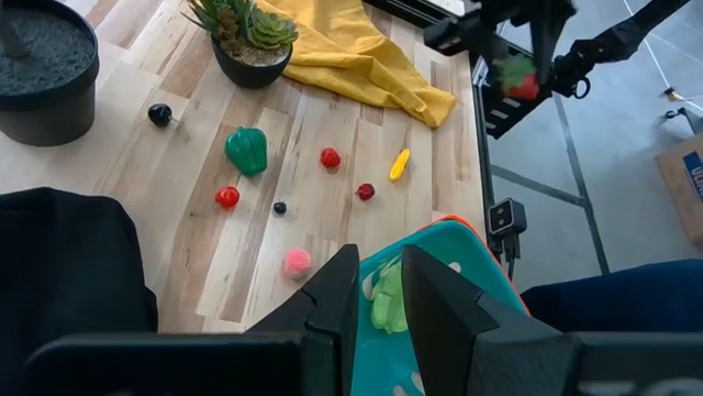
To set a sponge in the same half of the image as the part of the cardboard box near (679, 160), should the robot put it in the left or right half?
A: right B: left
A

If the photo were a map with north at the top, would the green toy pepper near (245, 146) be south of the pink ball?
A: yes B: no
B

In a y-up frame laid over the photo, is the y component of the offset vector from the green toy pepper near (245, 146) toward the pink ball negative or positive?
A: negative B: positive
A

